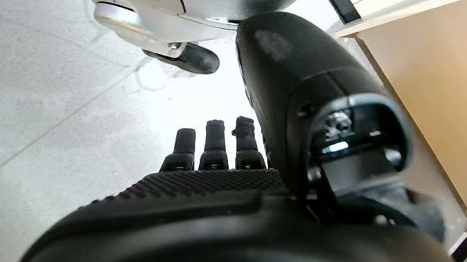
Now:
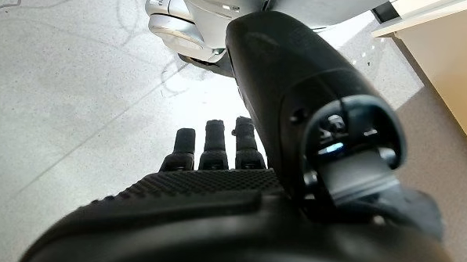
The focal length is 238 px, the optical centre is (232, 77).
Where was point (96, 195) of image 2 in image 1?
[52, 197]
